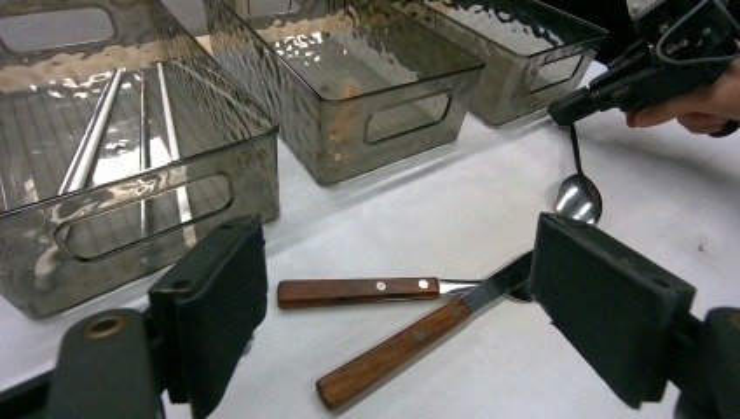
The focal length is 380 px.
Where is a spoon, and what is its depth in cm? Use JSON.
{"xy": [578, 203], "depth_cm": 30.8}
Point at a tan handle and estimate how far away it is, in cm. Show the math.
Position in the image: (306, 292)
Opposite edges: (278, 294), (438, 290)
Span in the image = √((438 − 278)² + (294 − 290)²) = 160 px
True span ≈ 9.6 cm
Depth = focal length × true span / span in the image = 380 × 9.6 / 160 = 22.8 cm
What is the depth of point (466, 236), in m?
0.279
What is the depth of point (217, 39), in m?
0.388
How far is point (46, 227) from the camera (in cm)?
16.7
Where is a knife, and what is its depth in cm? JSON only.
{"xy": [349, 379], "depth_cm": 19.0}
